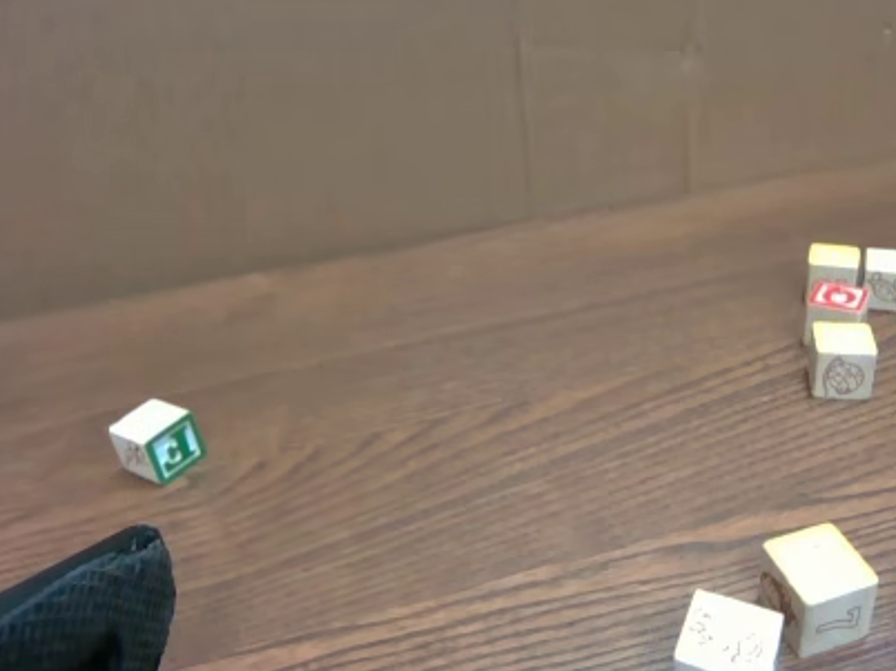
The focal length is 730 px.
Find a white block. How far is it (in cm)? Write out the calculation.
Location: (727, 645)
Edge pixels: (676, 648), (775, 661)
Span in the image = sqrt((775 - 676)^2 + (661 - 648)^2) = 100 px
Real span: about 3.1 cm
Distance = focal length * real span / span in the image = 730 * 3.1 / 100 = 22.6 cm
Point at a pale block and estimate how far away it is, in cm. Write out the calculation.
Location: (816, 580)
Edge pixels: (802, 532), (837, 644)
Span in the image = sqrt((837 - 802)^2 + (644 - 532)^2) = 117 px
Real span: about 4.0 cm
Distance = focal length * real span / span in the image = 730 * 4.0 / 117 = 25.0 cm
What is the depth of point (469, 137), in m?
0.595
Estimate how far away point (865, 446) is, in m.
0.353
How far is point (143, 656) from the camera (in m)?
0.079
